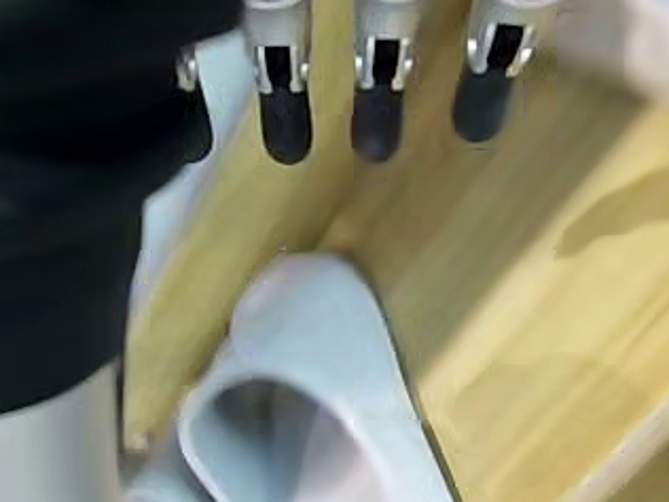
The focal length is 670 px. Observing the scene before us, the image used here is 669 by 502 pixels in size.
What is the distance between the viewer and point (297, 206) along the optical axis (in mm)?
383

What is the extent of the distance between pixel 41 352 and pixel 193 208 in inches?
12.37

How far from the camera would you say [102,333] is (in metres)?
0.060

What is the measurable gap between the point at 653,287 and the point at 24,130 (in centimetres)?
24.7

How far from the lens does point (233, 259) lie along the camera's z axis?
1.267ft

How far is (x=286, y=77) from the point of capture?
177mm

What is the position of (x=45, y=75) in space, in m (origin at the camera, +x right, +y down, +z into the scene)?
(-0.021, -0.013, 0.046)

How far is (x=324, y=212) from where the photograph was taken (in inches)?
15.42

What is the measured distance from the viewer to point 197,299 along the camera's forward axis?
39.1 centimetres

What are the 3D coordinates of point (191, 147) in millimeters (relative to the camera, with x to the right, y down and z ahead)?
(-15, -11, 68)

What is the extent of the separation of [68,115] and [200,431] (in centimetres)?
18.9

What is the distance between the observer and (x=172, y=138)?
61mm

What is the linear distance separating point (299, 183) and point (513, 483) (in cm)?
19.1

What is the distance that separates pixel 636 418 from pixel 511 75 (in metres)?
0.141

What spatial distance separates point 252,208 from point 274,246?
3.0 centimetres

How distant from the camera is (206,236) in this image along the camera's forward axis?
371 millimetres

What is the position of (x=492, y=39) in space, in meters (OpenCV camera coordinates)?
(0.032, -0.044, 0.145)

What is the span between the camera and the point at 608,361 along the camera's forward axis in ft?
0.833
